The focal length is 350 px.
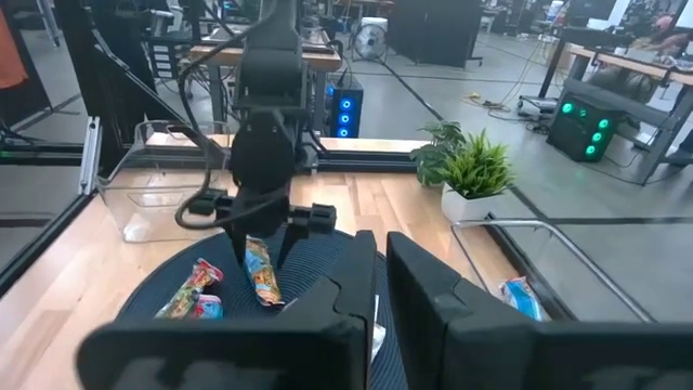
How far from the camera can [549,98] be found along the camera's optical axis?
447.2 centimetres

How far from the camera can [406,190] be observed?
2.449 feet

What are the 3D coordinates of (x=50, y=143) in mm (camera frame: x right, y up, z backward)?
(-642, 108, -751)

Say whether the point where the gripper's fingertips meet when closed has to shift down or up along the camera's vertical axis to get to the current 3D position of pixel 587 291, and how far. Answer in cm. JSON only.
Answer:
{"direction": "down", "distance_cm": 10.6}

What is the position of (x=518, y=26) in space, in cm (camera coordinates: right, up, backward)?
(241.7, 232.4, -481.9)

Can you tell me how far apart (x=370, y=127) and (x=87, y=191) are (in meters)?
2.958

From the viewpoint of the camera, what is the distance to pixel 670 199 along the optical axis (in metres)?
2.714

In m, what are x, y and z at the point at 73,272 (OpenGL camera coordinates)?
(-0.375, -0.109, -0.476)

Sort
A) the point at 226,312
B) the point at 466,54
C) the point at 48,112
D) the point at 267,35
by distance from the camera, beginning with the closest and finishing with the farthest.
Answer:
1. the point at 267,35
2. the point at 226,312
3. the point at 48,112
4. the point at 466,54

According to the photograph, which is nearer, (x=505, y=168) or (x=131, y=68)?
(x=505, y=168)

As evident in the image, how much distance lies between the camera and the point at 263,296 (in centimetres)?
43.7

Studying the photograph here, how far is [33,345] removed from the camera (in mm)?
383

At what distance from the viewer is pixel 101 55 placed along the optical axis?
2.021 feet

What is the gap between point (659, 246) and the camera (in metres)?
2.172

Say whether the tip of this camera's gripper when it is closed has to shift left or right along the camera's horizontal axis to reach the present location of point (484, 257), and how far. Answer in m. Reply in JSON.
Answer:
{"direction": "right", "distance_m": 0.223}

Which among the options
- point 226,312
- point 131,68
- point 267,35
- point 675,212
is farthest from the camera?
point 675,212

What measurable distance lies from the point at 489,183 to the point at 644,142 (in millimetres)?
3518

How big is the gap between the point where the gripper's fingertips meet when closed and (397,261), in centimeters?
2.0

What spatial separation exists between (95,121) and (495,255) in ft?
2.555

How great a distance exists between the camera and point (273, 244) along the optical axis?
55.9 cm

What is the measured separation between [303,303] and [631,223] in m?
3.065

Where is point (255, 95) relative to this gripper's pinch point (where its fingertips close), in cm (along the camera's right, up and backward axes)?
(-10.9, 12.5, -27.1)

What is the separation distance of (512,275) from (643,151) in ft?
11.975

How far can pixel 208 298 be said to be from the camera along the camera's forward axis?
1.404 feet

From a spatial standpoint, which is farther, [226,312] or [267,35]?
[226,312]

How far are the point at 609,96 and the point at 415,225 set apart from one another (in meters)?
3.526

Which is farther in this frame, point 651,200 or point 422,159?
point 651,200
